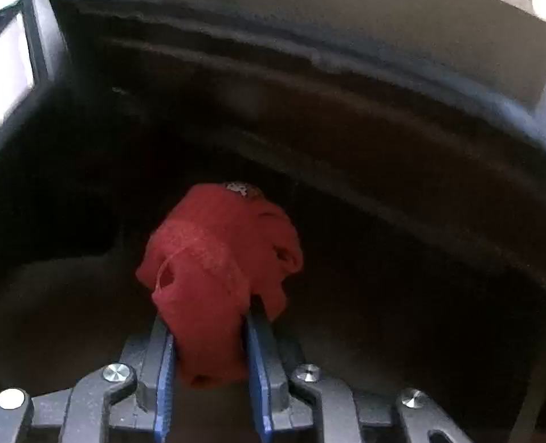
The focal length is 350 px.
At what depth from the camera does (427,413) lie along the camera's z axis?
0.070 m

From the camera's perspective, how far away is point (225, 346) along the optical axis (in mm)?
104

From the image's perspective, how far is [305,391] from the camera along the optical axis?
0.260 ft

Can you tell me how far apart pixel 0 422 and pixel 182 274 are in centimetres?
6.4

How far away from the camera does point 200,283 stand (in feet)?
0.319

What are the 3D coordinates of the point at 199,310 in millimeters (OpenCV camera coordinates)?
(-21, 26, 98)

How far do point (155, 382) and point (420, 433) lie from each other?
0.064 metres

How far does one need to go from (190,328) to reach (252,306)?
0.021 m

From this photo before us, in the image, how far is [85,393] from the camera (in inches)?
2.62

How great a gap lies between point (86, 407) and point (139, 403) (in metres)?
0.013

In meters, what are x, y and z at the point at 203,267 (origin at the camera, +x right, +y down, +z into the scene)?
(-0.020, 0.013, 0.097)

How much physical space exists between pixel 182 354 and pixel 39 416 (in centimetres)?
4.9

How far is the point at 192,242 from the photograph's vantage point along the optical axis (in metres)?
0.100

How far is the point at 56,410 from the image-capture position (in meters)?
0.063

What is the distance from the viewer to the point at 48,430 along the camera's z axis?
0.058 metres

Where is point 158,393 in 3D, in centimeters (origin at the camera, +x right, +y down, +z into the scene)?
(-2.6, 4.2, 7.4)

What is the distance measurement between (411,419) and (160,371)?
6.4 centimetres

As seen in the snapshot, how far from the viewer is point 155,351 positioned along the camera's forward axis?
3.46 inches
